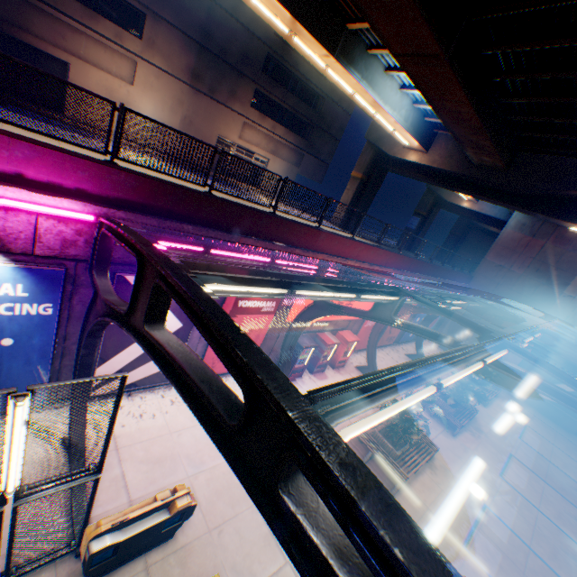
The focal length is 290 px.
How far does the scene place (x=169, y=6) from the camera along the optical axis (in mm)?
20703

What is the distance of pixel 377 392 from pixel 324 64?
1628cm

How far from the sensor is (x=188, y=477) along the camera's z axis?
8227 mm

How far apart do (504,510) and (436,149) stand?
20925mm

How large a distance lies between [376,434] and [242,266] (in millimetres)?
8701

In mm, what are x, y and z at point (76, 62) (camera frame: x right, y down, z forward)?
(-14305, -15216, 19438)

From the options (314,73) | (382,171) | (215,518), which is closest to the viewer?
(215,518)

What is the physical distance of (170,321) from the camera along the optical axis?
364 inches

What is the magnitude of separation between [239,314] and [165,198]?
500 cm

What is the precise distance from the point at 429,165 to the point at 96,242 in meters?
21.8

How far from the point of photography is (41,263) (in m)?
6.54

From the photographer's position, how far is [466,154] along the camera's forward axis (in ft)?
57.8

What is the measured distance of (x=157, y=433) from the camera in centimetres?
901

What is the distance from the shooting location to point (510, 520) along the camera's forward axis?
11680 mm

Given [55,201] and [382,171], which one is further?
[382,171]

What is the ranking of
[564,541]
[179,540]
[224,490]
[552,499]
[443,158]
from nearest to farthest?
1. [179,540]
2. [224,490]
3. [564,541]
4. [552,499]
5. [443,158]

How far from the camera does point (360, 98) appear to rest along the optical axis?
16.3m

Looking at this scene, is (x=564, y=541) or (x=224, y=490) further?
(x=564, y=541)

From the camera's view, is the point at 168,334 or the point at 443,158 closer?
the point at 168,334

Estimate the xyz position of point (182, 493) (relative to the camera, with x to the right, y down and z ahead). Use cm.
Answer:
(-239, 463, 651)

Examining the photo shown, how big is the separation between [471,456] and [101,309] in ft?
57.1

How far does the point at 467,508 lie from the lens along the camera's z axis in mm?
11352

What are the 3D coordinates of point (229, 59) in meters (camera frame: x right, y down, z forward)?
(-5.02, -19.51, 24.53)
